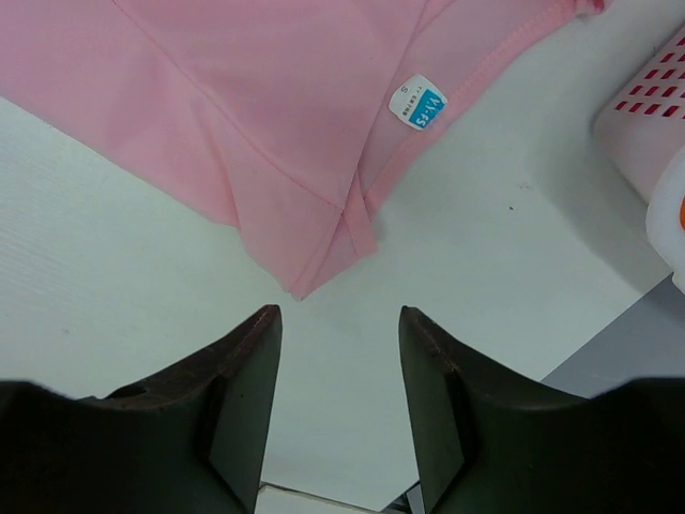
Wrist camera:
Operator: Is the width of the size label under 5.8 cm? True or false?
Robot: True.
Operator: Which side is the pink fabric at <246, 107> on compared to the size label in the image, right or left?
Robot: Left.
